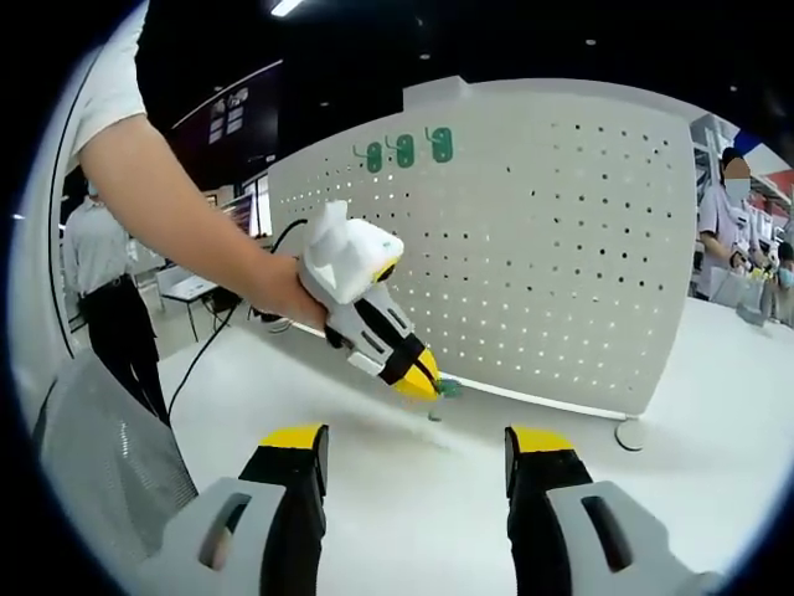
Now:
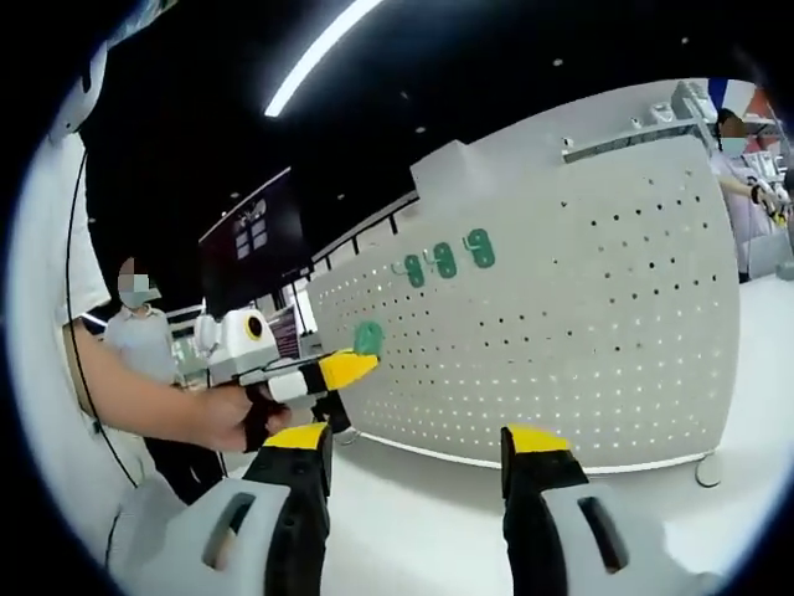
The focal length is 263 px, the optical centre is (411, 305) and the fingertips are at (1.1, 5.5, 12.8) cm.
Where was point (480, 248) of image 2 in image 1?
[440, 143]
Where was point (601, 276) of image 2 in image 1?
[553, 197]
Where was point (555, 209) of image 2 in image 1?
[523, 126]
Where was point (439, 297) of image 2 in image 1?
[392, 184]
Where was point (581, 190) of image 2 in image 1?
[553, 116]
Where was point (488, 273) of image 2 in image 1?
[444, 168]
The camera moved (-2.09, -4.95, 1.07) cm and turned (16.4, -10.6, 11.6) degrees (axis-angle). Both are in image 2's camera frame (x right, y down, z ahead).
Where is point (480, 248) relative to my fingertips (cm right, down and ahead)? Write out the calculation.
In image 1: (440, 143)
Lens distortion: too large to triangulate
Estimated depth ≈ 28.7 cm
Right of the camera ≈ 7.9 cm
Down from the camera ≈ -6.4 cm
Offset = (right, down, depth) − fingertips = (7.9, -6.4, 28.7) − (1.1, 5.5, 12.8) = (6.8, -11.9, 15.9) cm
Between the fingers? no
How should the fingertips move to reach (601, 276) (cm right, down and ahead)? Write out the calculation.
In image 1: (553, 197)
Lens distortion: too large to triangulate
Estimated depth ≈ 20.8 cm
Right of the camera ≈ 18.6 cm
Down from the camera ≈ -2.9 cm
Offset = (right, down, depth) − fingertips = (18.6, -2.9, 20.8) − (1.1, 5.5, 12.8) = (17.5, -8.4, 8.0) cm
Between the fingers? no
